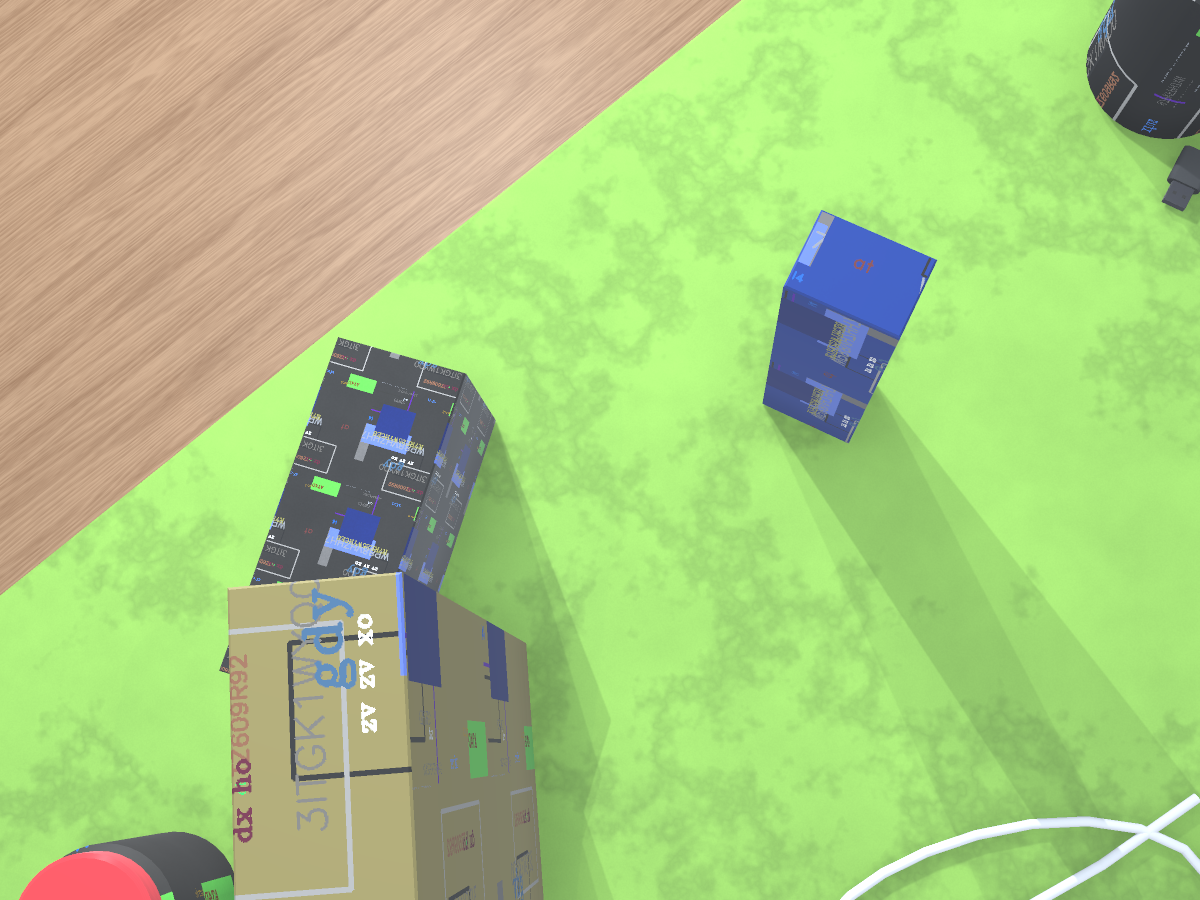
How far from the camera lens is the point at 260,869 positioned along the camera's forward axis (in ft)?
1.299

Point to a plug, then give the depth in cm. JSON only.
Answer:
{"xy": [1183, 179], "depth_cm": 72.3}

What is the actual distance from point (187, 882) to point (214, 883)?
0.104 feet

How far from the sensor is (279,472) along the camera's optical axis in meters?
0.733

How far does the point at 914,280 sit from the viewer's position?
0.532 metres

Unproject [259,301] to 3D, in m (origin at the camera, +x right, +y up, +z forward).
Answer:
(-0.410, 0.179, 1.655)

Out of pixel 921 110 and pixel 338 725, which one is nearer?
pixel 338 725

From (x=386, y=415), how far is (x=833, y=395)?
0.208 metres

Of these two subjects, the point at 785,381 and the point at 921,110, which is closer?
the point at 785,381

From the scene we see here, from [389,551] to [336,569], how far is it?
0.025 m

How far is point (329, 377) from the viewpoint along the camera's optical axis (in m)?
0.641

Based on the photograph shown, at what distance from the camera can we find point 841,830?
67.4 cm

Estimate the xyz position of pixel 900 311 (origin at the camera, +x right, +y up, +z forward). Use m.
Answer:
(0.116, 0.053, 0.530)

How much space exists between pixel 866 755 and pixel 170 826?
35.3 cm

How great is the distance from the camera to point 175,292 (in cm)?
166.5

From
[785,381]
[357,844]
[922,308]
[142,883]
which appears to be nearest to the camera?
[357,844]

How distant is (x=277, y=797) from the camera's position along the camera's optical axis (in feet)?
1.312

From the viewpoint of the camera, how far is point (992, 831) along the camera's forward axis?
665 millimetres
